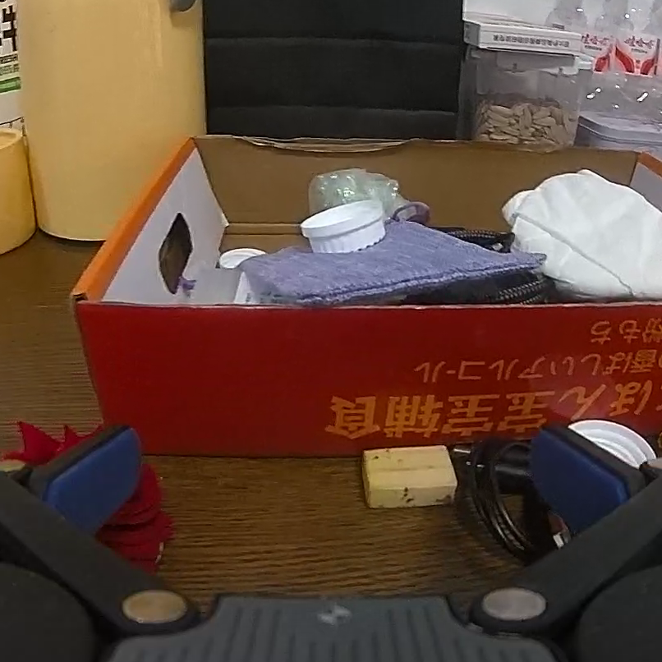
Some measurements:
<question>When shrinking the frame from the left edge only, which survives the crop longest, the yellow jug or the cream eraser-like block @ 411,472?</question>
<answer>the cream eraser-like block</answer>
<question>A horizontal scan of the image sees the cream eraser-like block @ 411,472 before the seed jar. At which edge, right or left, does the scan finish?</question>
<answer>right</answer>
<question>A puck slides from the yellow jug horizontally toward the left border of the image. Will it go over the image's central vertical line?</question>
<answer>no</answer>
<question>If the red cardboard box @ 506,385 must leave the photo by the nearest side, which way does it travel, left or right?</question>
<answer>right</answer>
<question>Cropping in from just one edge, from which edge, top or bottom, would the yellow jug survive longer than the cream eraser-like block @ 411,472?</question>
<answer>bottom</answer>
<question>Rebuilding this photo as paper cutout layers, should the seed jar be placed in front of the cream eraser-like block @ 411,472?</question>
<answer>no</answer>
